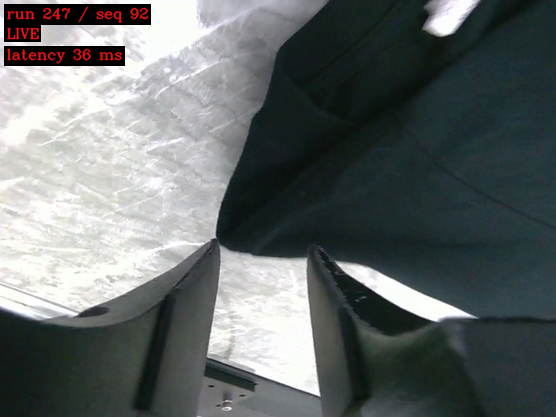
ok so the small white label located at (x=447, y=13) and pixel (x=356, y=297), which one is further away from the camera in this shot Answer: The small white label located at (x=447, y=13)
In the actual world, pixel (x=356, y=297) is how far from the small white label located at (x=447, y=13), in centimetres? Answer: 10.3 cm
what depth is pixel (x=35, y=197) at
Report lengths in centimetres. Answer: 18.3 cm
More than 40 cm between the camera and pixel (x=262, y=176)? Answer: Nope
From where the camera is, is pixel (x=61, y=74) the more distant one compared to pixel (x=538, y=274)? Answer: Nope
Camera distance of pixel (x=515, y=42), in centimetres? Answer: 12.7 cm
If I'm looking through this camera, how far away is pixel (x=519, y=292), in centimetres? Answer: 22.6 cm
